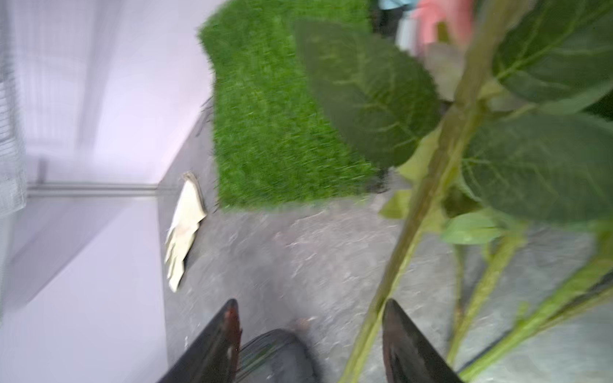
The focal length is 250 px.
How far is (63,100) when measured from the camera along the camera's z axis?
1.478 ft

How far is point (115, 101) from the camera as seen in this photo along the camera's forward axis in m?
0.481

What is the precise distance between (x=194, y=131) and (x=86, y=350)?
0.537 metres

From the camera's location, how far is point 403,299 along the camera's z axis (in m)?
0.205

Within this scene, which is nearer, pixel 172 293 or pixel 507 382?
pixel 507 382

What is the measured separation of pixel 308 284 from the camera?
11.20 inches

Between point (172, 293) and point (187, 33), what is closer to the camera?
point (187, 33)

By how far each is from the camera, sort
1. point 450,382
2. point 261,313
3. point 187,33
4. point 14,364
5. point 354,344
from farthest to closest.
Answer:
point 14,364 → point 187,33 → point 261,313 → point 354,344 → point 450,382

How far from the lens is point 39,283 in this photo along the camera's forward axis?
1.925 ft

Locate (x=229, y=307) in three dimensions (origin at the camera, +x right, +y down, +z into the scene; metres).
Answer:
(-0.030, 0.042, 0.098)

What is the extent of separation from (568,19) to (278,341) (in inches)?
12.50

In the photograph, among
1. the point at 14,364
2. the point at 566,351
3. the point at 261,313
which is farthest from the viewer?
the point at 14,364

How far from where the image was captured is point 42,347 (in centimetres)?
55.3

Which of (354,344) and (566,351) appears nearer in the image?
(566,351)

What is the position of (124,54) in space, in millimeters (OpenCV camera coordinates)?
(-311, -218, 406)

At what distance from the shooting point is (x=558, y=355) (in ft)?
0.465

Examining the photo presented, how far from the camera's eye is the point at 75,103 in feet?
1.513

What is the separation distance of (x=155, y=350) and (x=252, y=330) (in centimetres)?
47.0

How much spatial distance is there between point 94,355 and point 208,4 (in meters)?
0.750

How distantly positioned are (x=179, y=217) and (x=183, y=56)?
33.1 cm

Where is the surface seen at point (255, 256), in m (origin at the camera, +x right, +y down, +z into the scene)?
(-0.073, 0.086, 0.361)

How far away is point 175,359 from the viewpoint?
24.09 inches

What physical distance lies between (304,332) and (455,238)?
0.680 ft
